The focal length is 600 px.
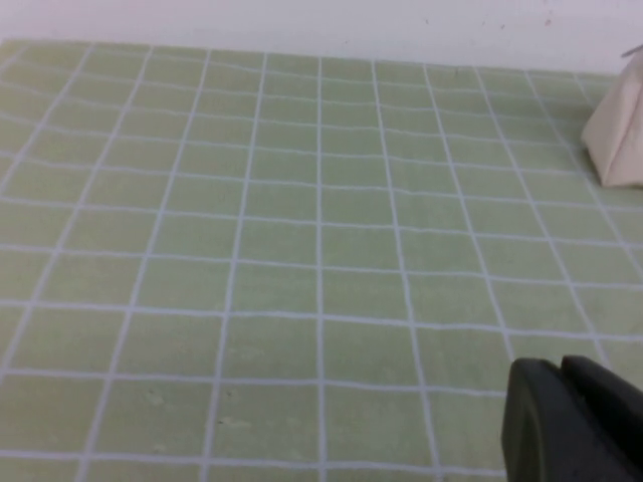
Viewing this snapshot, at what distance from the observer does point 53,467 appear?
249 millimetres

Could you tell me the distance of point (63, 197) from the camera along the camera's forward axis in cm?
37.6

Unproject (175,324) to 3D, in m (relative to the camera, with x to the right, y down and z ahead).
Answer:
(-0.072, 0.039, 0.309)

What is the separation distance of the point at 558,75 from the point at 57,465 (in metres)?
0.527

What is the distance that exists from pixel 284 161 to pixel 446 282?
150 millimetres

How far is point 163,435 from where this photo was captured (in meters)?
0.263

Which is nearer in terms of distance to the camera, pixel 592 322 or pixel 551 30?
pixel 592 322

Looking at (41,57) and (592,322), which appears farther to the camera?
(41,57)

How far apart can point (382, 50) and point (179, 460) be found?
0.435m

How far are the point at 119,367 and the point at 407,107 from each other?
323 millimetres

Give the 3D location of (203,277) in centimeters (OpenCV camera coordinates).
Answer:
(-6.3, 1.6, 33.6)

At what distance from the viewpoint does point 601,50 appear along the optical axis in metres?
0.587

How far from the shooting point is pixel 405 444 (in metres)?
0.268

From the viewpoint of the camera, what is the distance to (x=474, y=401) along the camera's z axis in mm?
288

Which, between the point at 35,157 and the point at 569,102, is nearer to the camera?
the point at 35,157

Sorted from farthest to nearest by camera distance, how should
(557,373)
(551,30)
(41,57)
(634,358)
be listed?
(551,30), (41,57), (634,358), (557,373)

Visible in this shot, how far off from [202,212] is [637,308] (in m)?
0.261

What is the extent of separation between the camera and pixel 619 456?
78 mm

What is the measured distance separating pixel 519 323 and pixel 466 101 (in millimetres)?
253

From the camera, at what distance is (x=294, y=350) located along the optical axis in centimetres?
30.2

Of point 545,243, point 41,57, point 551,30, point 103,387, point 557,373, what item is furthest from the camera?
point 551,30

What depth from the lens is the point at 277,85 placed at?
513 mm

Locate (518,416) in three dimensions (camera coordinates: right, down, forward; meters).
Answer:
(0.034, 0.028, 0.104)
